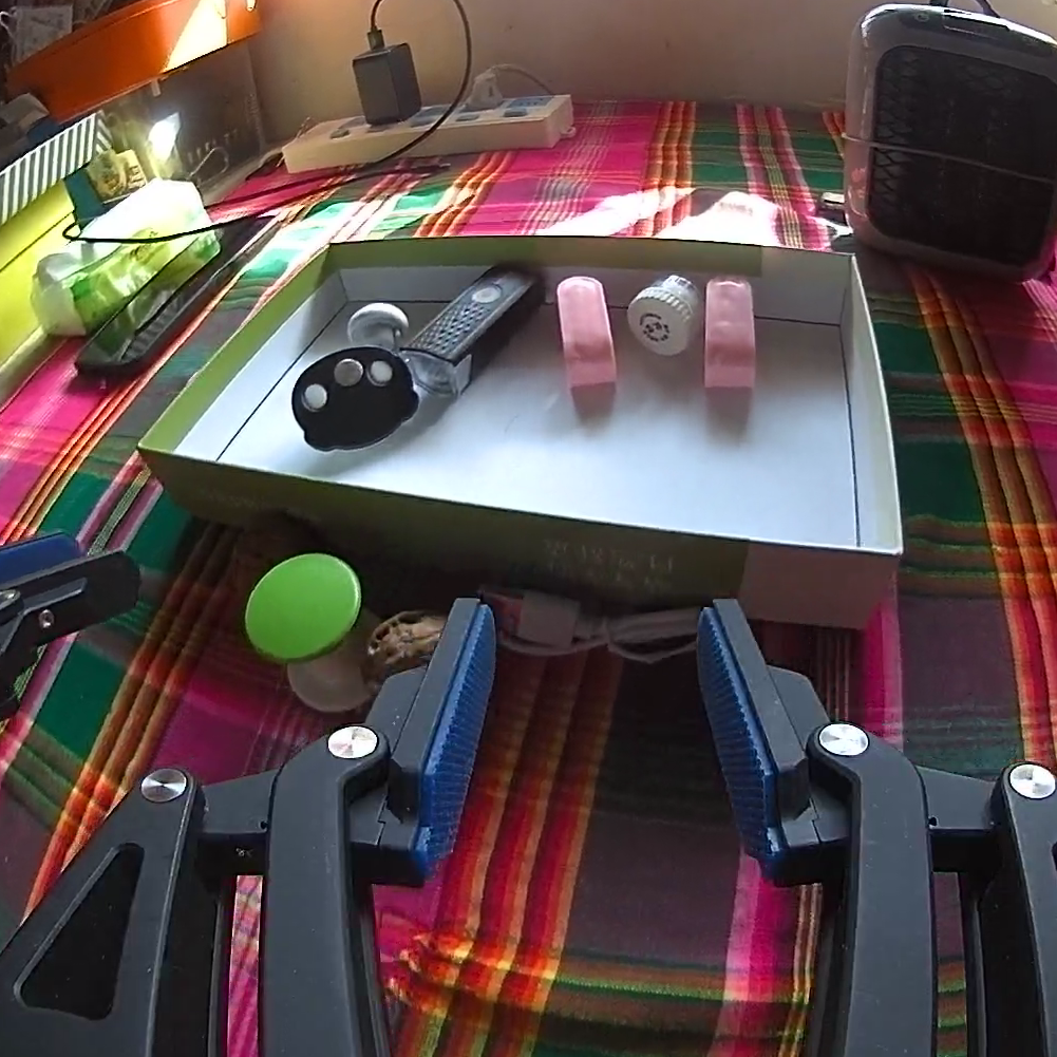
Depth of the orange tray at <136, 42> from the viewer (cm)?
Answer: 36.6cm
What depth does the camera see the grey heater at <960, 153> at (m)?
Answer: 0.239m
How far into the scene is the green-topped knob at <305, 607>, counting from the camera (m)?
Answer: 0.148m
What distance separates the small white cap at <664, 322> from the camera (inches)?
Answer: 9.3in
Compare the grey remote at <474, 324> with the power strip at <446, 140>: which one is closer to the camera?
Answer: the grey remote
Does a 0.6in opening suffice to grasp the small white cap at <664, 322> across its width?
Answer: no
